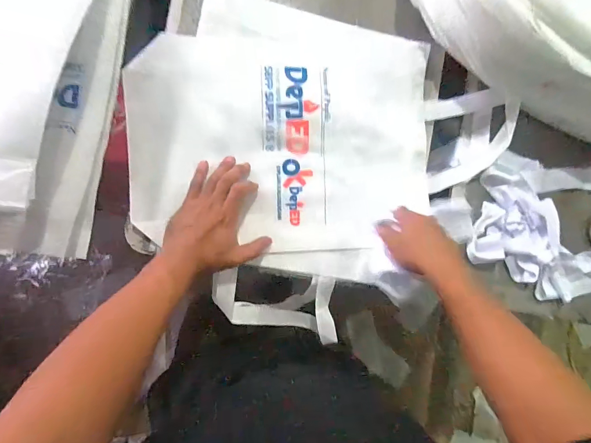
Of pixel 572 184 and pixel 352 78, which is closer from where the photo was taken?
pixel 352 78

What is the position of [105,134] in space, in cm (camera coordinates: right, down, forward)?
(-25.0, -11.5, 44.4)

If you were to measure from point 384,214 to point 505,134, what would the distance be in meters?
0.220

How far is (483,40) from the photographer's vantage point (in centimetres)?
43.1

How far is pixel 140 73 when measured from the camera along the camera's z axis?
16.57 inches

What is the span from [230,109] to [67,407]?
1.207ft

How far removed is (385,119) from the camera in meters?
0.489

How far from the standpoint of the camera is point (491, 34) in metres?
0.420

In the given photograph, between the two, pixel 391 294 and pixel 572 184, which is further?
pixel 572 184

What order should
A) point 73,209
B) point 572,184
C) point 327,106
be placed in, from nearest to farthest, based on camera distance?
point 73,209 → point 327,106 → point 572,184

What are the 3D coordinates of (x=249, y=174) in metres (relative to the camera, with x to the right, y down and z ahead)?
(-0.064, -0.065, 0.465)

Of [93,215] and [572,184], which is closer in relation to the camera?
[93,215]

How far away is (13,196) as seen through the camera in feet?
1.182

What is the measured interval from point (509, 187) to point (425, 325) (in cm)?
25.5

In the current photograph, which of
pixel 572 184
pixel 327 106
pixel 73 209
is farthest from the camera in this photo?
pixel 572 184

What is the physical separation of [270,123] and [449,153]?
0.285 meters

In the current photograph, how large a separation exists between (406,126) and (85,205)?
1.489ft

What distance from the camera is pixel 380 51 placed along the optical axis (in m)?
0.479

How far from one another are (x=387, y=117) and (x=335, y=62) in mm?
109

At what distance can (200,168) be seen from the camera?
449mm

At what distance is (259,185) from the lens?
467 mm

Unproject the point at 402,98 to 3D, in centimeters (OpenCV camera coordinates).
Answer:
(15.7, -18.1, 49.2)

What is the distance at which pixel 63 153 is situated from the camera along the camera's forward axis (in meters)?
0.418
